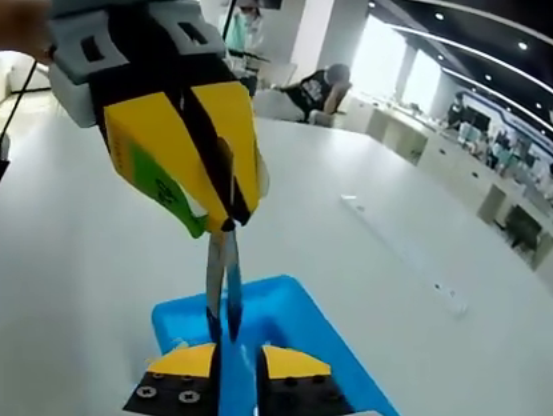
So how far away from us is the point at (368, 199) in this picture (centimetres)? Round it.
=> Estimated at 56 cm.
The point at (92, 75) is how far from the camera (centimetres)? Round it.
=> About 8 cm.
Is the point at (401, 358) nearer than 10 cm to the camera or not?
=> No.
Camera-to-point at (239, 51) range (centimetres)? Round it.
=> Maybe 164 cm.
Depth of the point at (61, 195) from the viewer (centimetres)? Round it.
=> Somewhere near 30 cm.
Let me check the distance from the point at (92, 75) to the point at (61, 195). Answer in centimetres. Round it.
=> Approximately 31 cm.
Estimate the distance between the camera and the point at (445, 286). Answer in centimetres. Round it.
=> It's roughly 38 cm from the lens.
